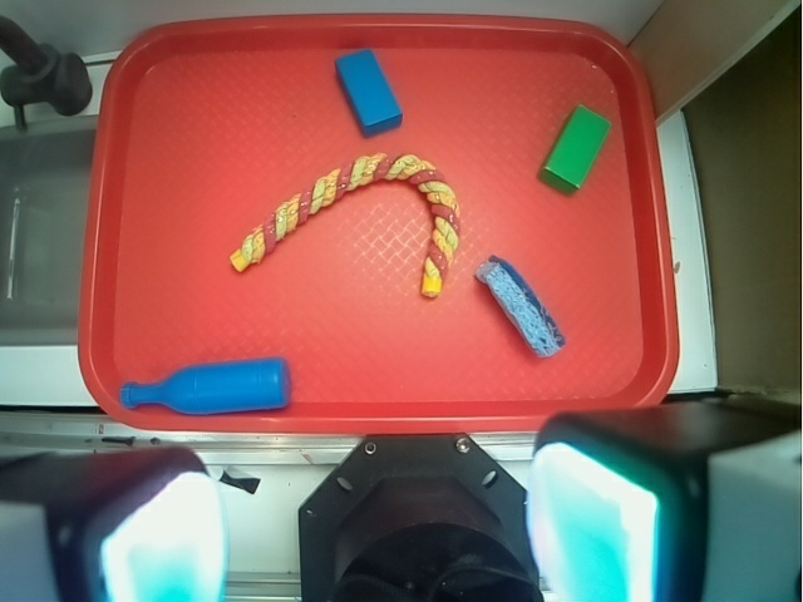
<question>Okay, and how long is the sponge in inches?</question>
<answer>That's around 2.9 inches.</answer>
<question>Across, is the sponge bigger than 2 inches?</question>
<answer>No</answer>
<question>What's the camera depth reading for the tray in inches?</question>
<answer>Depth: 11.4 inches.</answer>
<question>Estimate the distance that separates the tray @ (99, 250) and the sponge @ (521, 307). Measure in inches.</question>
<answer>About 11.7 inches apart.</answer>
